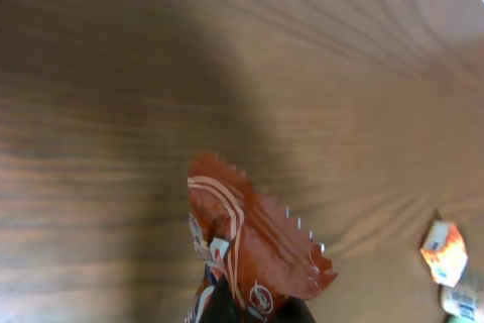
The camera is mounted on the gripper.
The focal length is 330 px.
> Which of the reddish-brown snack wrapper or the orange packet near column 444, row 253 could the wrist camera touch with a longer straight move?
the orange packet
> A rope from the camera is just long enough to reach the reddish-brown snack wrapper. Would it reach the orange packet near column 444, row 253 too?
no
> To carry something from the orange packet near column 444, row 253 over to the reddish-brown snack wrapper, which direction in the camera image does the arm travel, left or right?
left
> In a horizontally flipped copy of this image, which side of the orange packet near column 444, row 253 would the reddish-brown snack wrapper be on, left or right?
right
